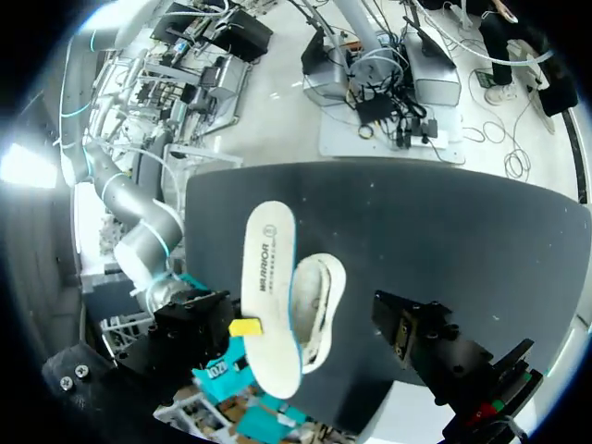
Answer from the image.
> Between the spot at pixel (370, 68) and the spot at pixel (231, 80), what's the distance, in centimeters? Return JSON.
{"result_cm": 129.9}
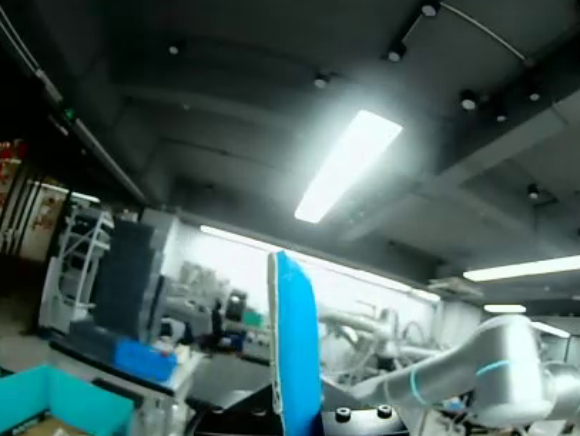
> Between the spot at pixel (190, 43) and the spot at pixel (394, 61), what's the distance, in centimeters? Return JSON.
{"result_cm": 162.5}
